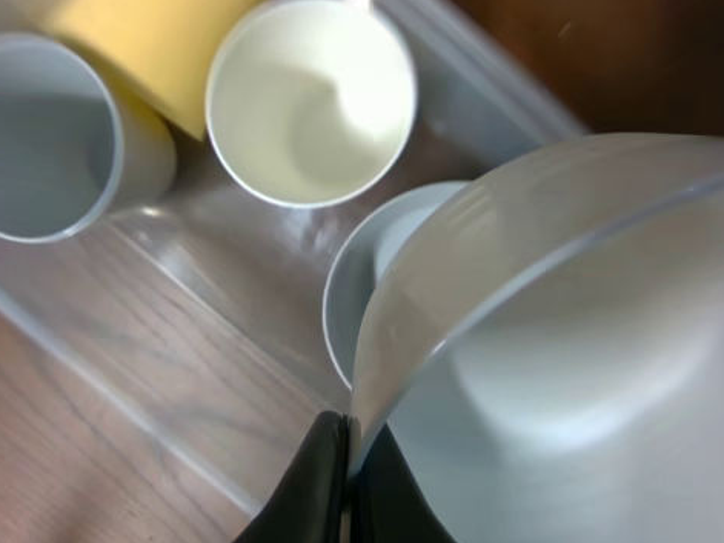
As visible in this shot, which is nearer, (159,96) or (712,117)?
(159,96)

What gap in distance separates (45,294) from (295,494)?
10.93 inches

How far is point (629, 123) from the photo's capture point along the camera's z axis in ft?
0.846

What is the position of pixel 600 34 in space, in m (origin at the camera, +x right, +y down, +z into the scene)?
(0.119, -0.118, 0.251)

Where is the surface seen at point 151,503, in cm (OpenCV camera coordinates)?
(-13.0, 14.3, 30.2)

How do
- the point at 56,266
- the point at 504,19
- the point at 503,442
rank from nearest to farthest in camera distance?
the point at 503,442 → the point at 504,19 → the point at 56,266

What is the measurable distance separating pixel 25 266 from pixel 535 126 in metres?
0.294

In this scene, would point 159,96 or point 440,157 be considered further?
point 440,157

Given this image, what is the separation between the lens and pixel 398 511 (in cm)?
6.3

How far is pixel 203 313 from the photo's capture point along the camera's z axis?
0.918 feet

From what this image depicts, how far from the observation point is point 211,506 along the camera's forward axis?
0.990ft

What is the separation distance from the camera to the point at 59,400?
293 mm

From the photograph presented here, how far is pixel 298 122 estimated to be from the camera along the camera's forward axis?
0.846ft

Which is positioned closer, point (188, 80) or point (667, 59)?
point (188, 80)

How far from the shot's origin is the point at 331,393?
0.935ft

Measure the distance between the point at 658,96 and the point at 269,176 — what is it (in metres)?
0.201

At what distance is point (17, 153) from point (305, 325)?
0.517ft

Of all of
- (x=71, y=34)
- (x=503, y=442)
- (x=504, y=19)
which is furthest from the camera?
(x=504, y=19)

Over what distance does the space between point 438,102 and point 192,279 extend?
0.164 metres

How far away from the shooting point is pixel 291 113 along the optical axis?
25.3 centimetres

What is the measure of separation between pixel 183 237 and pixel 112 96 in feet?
0.340

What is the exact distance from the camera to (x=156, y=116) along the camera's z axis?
0.228 m

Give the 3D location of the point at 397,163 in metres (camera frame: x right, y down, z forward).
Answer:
(0.018, -0.057, 0.263)
